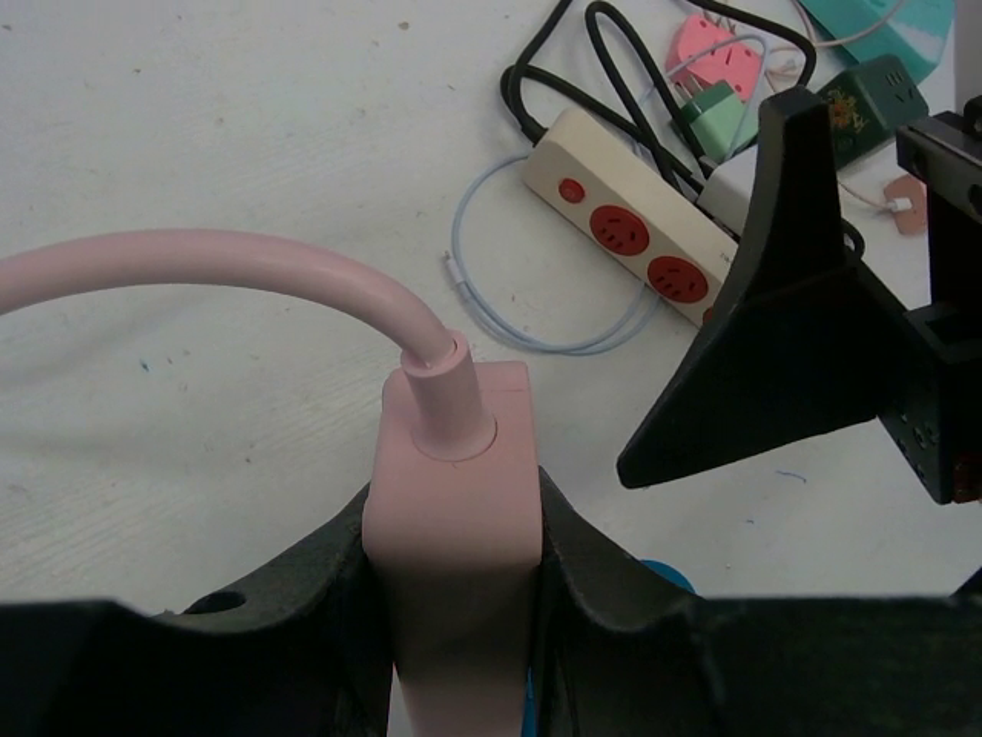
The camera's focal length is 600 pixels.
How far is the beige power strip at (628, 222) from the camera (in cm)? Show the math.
True size ≈ 5.0 cm
Edges: (606, 250), (663, 181)
Size in pixels = sqrt((663 - 606)^2 + (250 - 181)^2) = 89 px
Distance from the camera = focal length * true size / size in pixels = 600 * 5.0 / 89 = 33.7 cm
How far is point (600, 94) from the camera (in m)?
0.396
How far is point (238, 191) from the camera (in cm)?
30.4
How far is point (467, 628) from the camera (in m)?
0.101
